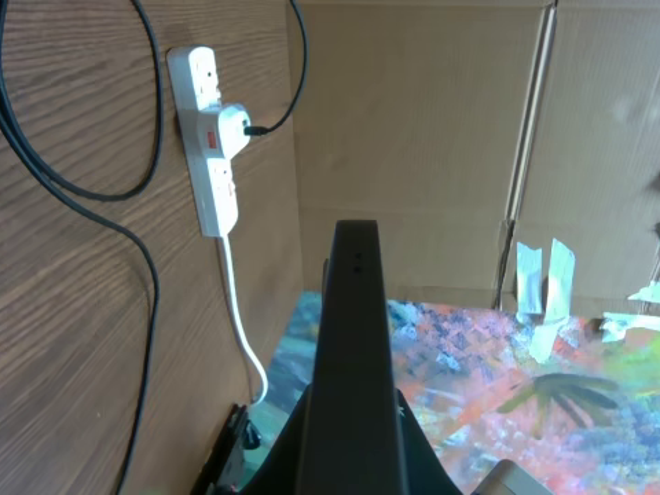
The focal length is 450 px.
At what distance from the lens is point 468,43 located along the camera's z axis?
2.450 feet

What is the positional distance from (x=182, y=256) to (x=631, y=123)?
2.535 feet

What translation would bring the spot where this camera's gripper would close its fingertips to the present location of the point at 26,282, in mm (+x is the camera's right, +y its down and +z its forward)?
(-204, -11, 211)

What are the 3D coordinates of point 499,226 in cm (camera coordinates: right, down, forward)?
(34.6, -4.3, 88.8)

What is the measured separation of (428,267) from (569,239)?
0.958 feet

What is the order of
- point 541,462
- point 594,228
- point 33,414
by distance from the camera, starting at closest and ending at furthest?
point 33,414
point 594,228
point 541,462

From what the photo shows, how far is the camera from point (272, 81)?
2.422 ft

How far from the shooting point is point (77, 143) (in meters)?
0.34

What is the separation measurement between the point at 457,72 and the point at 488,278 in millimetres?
432

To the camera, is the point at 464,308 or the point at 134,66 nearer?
the point at 134,66

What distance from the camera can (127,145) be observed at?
396 mm

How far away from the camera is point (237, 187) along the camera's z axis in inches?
24.65

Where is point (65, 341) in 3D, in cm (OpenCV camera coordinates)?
(-19.5, 7.0, 34.2)

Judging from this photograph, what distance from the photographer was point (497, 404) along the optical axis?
111.5cm

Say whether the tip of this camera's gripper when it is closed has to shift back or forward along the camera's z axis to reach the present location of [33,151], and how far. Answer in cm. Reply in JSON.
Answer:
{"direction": "forward", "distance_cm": 20.6}

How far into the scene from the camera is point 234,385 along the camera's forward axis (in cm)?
67.1

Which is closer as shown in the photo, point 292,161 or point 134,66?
point 134,66

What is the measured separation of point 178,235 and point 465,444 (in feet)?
3.46

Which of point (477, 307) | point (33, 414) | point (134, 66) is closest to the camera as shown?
point (33, 414)

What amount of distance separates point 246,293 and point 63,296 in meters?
0.36

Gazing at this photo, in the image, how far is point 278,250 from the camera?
32.44 inches

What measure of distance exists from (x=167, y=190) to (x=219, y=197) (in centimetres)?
7.2

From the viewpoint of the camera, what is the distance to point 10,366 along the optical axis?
29.9 centimetres

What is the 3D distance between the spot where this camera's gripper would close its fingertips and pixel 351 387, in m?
0.02

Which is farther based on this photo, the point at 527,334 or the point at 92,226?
the point at 527,334

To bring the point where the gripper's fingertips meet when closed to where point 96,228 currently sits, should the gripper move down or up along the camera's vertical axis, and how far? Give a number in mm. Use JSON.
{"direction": "up", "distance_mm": 49}

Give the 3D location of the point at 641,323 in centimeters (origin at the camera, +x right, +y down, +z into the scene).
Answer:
(68.4, 16.8, 92.9)
